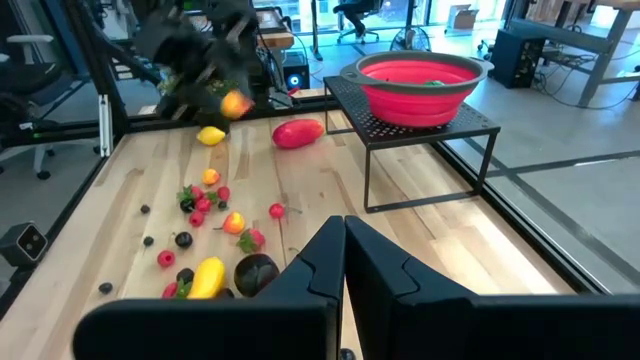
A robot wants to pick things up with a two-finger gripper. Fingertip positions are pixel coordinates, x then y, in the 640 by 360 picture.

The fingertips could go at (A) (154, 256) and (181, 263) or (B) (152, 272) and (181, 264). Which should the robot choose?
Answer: A

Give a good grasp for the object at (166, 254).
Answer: [[149, 268], [184, 253]]

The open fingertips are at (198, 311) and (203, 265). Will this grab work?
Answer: Yes

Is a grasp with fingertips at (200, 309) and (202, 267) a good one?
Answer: Yes

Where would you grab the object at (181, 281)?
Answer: [[218, 311], [222, 258]]

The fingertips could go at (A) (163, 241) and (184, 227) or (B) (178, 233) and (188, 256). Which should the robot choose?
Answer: B

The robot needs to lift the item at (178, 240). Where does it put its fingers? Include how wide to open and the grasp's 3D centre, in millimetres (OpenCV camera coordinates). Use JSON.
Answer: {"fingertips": [[170, 249], [199, 237]], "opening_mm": 43, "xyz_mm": [-202, 98, 497]}

